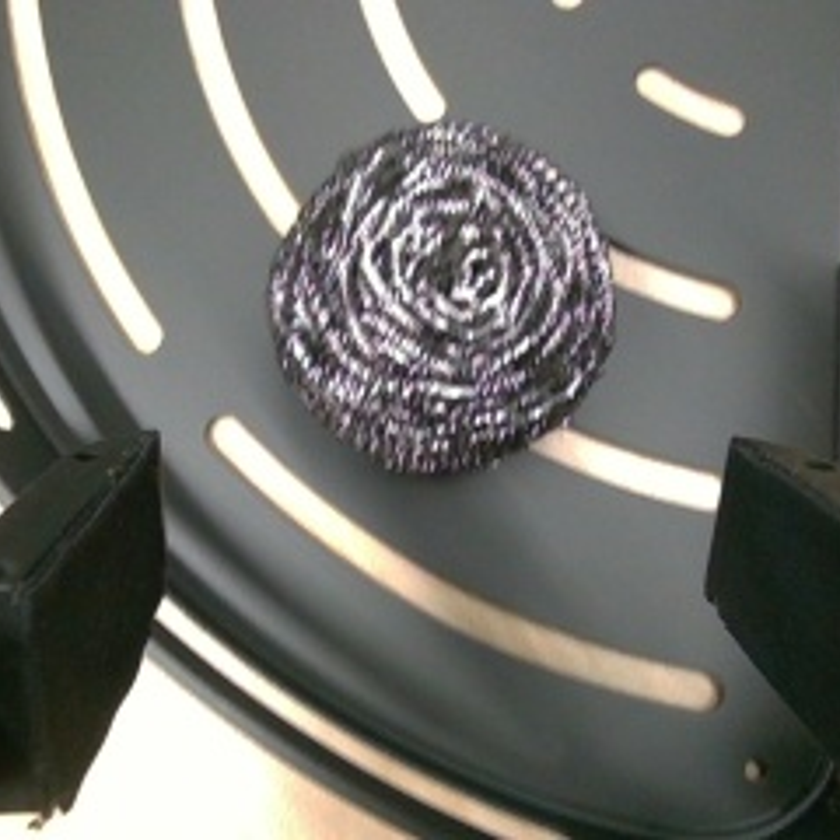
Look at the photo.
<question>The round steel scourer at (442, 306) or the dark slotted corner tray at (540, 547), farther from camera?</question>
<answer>the dark slotted corner tray</answer>
